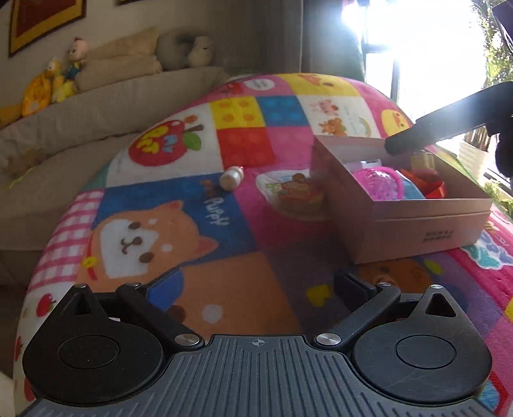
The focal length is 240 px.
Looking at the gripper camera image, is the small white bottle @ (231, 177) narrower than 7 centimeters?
Yes.
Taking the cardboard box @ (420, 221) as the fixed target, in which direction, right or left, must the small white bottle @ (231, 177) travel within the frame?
right
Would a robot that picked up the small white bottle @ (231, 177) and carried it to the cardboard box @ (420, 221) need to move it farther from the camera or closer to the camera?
closer
